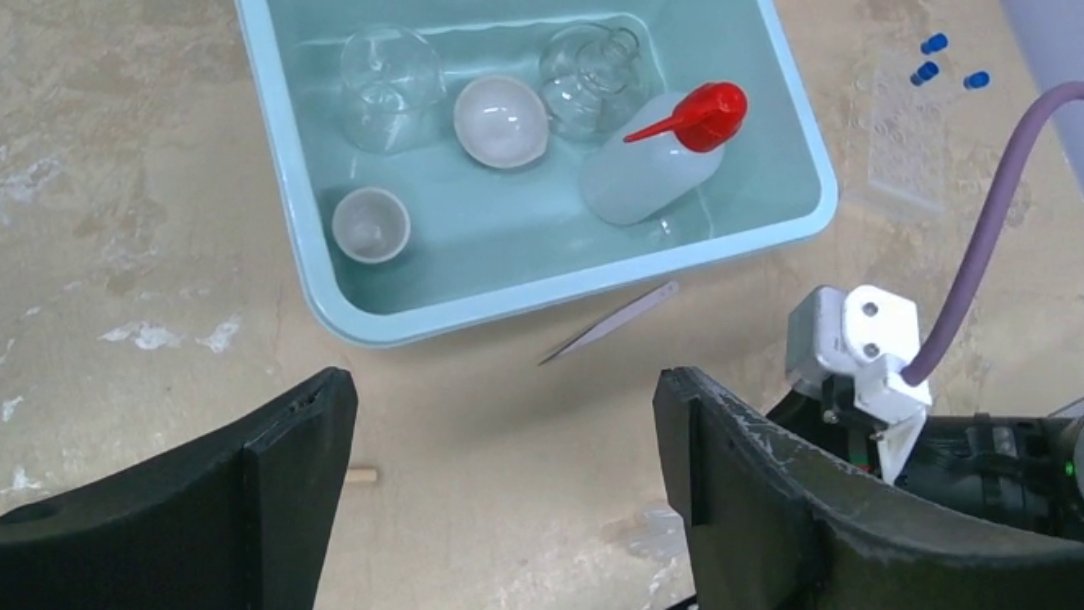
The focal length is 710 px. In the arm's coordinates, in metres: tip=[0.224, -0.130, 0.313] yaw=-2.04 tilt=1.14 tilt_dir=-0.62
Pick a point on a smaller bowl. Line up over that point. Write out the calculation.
Smaller bowl: pixel (499, 110)
Where the gripper would land: (373, 440)
Error right in the image ≈ 0.065 m
Error up in the image ≈ 0.218 m
Image right, in the arm's axes = (cos(yaw), sin(yaw)) = (cos(-2.04), sin(-2.04)) = (-0.452, -0.892)
Image up, in the arm's axes = (-sin(yaw), cos(yaw)) = (0.892, -0.452)
Move = error right × image right + error up × image up = 0.065 × (-0.452, -0.892) + 0.218 × (0.892, -0.452) = (0.165, -0.157) m
Goal = tip + move = (0.224, -0.130) + (0.165, -0.157) = (0.389, -0.287) m
Length of the move = √(0.165² + (-0.157)²) = 0.228 m
Lined up before the move (within 0.02 m)? 0.228 ≥ 0.02, so no
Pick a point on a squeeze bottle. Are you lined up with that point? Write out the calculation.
Squeeze bottle: pixel (664, 154)
Where the gripper would land: (373, 440)
Error right in the image ≈ 0.144 m
Error up in the image ≈ 0.162 m
Image right, in the arm's axes = (cos(yaw), sin(yaw)) = (cos(-2.04), sin(-2.04)) = (-0.452, -0.892)
Image up, in the arm's axes = (-sin(yaw), cos(yaw)) = (0.892, -0.452)
Move = error right × image right + error up × image up = 0.144 × (-0.452, -0.892) + 0.162 × (0.892, -0.452) = (0.079, -0.202) m
Goal = tip + move = (0.224, -0.130) + (0.079, -0.202) = (0.303, -0.332) m
Length of the move = √(0.079² + (-0.202)²) = 0.217 m
Lined up (within 0.02 m)? 0.217 ≥ 0.02, so no
